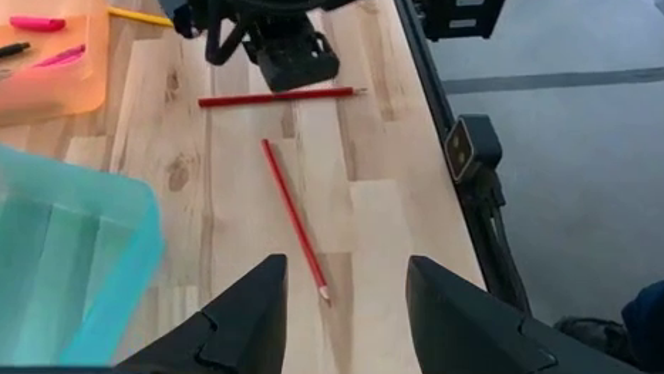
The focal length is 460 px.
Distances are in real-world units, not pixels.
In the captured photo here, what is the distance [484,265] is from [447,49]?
5.193ft

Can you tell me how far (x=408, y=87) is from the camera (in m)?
0.494

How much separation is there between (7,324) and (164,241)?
0.427ft

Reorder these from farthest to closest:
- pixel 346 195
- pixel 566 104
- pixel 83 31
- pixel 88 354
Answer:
pixel 566 104, pixel 83 31, pixel 346 195, pixel 88 354

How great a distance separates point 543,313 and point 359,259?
1.040m

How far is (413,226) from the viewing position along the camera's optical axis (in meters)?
0.399

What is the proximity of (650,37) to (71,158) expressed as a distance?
2.199m

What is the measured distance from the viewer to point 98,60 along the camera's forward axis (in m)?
0.461

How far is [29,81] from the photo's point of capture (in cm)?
41.8

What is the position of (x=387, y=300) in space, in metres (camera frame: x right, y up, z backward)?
(0.043, -0.089, -0.360)

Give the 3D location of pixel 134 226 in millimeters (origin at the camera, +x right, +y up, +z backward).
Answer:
(-170, -34, -386)

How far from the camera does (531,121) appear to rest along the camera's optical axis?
63.42 inches

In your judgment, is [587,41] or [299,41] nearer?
[299,41]

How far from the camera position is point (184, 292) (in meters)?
0.357

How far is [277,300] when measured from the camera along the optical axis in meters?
0.083

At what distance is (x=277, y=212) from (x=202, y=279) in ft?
0.279

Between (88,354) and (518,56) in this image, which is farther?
(518,56)

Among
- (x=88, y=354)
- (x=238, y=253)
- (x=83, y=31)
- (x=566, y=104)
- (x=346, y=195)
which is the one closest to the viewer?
(x=88, y=354)

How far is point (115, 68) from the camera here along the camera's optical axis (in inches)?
19.54

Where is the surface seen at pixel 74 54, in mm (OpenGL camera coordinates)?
(-285, 146, -498)

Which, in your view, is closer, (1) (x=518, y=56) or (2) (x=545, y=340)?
(2) (x=545, y=340)

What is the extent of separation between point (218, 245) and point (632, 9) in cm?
227.0

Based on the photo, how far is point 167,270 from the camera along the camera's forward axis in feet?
1.205
